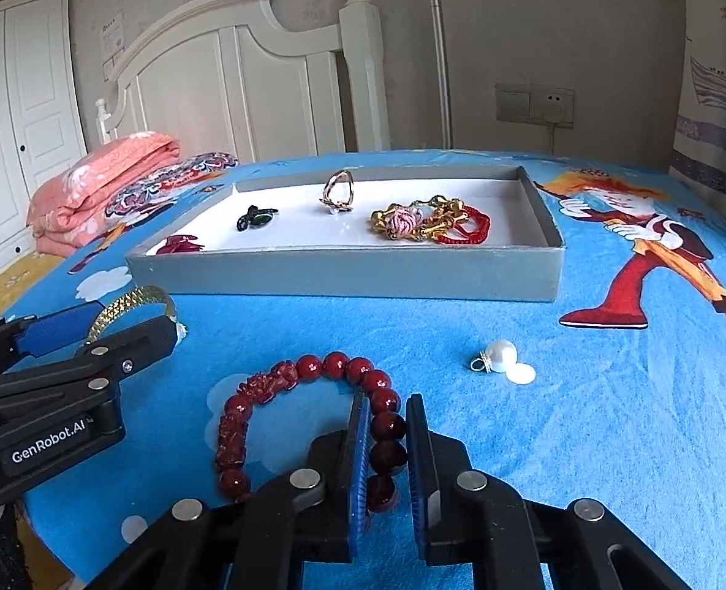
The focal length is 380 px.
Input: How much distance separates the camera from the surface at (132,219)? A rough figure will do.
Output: 47 cm.
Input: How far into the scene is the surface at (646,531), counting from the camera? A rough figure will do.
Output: 8 cm.
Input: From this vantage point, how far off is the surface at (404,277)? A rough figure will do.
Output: 20 cm.
